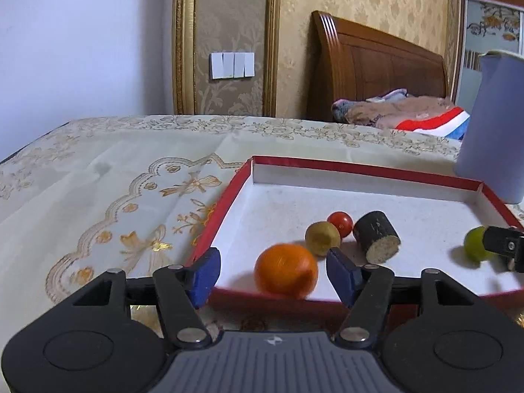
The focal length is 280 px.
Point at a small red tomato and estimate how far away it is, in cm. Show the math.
Position in the image: (341, 220)
Opposite edges: (333, 212), (350, 232)
Apparent span = sqrt((350 - 333)^2 + (232 - 212)^2) = 26 px
Physical span: about 2.4 cm
Distance from the camera = focal length * physical span / apparent span = 280 * 2.4 / 26 = 25.8 cm
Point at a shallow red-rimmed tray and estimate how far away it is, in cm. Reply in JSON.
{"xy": [273, 198], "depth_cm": 31.0}
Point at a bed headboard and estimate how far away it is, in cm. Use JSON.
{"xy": [364, 62], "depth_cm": 127.3}
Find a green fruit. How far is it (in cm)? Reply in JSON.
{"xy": [475, 250], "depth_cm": 20.9}
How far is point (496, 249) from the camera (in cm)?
15.6
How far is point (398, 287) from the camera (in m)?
0.092
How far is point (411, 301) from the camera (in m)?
0.090
